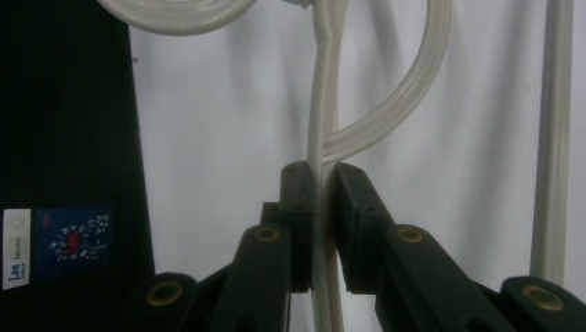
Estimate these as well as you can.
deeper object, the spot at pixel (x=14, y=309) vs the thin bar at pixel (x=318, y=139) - the spot at pixel (x=14, y=309)
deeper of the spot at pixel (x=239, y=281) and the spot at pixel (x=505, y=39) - the spot at pixel (x=505, y=39)
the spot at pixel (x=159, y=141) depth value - 15.9 centimeters
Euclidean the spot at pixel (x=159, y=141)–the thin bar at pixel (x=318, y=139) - 10.2 centimeters
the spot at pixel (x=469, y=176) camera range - 14.4 centimeters
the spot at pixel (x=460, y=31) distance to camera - 15.2 centimeters
